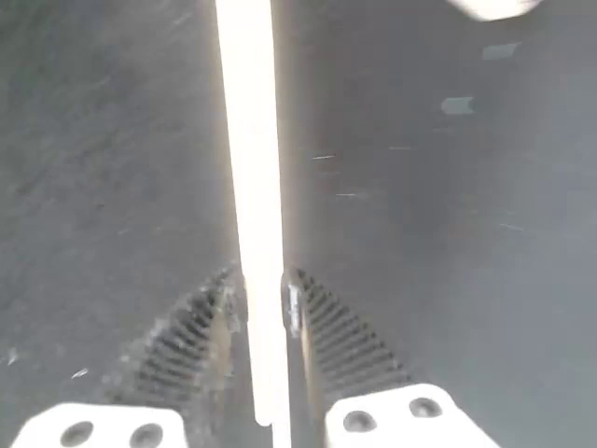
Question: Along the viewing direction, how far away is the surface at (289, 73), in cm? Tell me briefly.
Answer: The depth of the surface at (289, 73) is 18.4cm.

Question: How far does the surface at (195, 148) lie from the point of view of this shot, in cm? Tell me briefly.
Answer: The surface at (195, 148) lies at roughly 17.8cm from the camera.

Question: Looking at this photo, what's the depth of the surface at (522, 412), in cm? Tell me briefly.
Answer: The estimated depth of the surface at (522, 412) from the camera is 29.2cm.

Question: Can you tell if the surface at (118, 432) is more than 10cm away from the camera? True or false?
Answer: false

